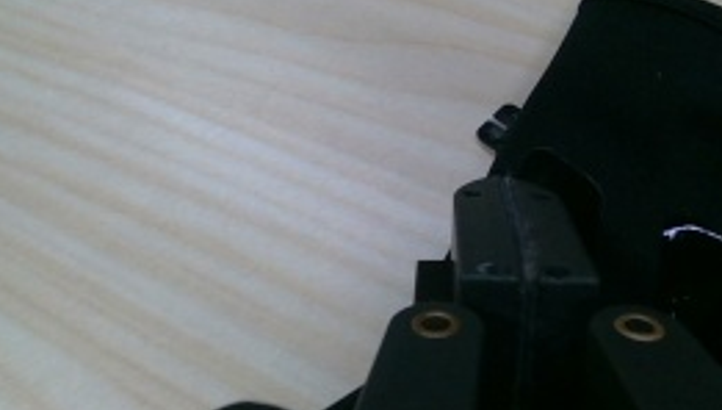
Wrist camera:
> So how far is the surface at (53, 372) from the surface at (502, 159)? Measure in inches.
4
> What depth would a depth sensor at the camera report for the surface at (56, 59)? Measure in inches.
6
> How far is the surface at (239, 15) located from the surface at (183, 281)? Measure in inches.
3
> What's the range from the camera to the surface at (134, 369)? Measure in inches.
5
> Depth estimate for the surface at (239, 15), please. Measure in inches.
6
> From the camera's point of view, is the surface at (502, 159) more than 2 inches away? Return a boolean.
True
